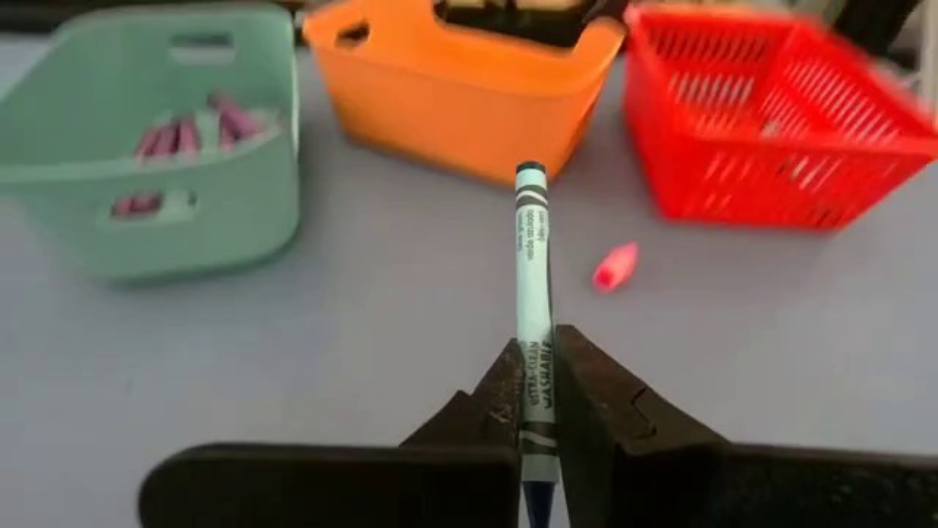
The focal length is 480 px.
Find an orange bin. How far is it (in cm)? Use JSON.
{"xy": [466, 97], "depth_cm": 21.7}
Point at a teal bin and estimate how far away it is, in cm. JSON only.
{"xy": [135, 63], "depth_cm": 25.2}
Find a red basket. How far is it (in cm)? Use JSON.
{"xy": [783, 138], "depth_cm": 18.7}
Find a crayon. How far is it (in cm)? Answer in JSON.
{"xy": [532, 222], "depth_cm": 12.0}
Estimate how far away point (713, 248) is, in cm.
22.2
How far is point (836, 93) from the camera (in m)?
0.251
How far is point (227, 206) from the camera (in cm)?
17.2
